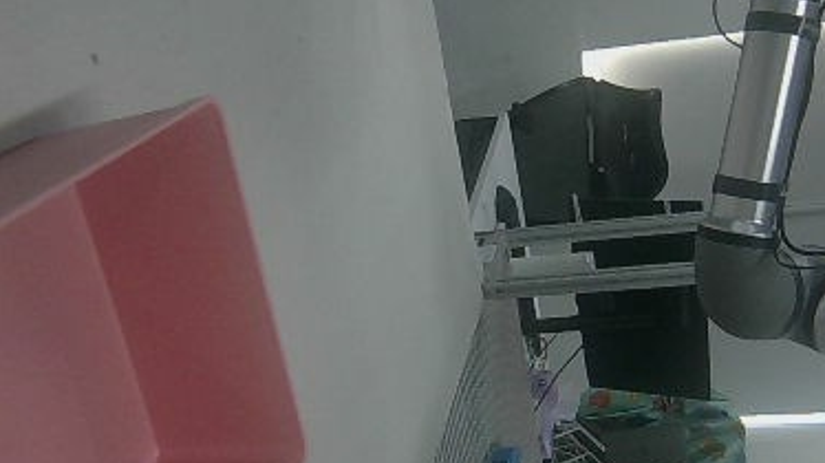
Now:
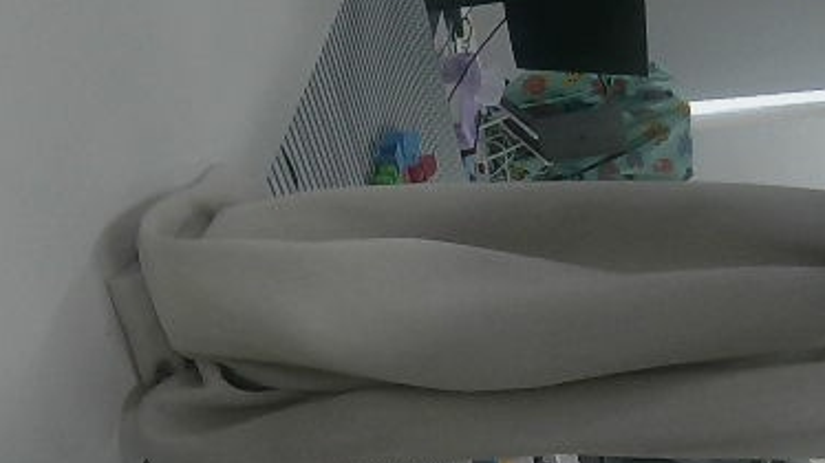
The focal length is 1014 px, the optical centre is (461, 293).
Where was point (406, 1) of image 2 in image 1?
[511, 333]
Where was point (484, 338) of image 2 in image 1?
out of view
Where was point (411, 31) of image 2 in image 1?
[513, 359]
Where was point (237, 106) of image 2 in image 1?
[410, 435]
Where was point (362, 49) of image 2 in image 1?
[483, 378]
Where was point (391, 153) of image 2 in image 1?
out of view
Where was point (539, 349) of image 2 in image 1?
out of view
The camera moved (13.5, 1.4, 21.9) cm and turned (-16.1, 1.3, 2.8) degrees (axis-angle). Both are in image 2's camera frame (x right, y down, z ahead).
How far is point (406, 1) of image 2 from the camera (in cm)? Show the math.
Same point in image 1: (511, 333)
Lens distortion: small
Corrected for the turn = (511, 333) rotated by (16.1, -1.3, -2.8) degrees = (484, 41)
Disparity in x = 484 - 406 = 78 px
Pixels from centre = 484 - 461 = 23 px
Depth = (focal length * move right - pixels from centre * move ahead) / disparity = (1014 * 13.5 - 23 * 21.9) / 78 = (13689 - 503.7) / 78 = 13185.3 / 78 = 169.0 cm
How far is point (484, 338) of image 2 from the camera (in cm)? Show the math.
Same point in image 1: out of view, so can't triangulate
Estimated depth: about 73.6 cm
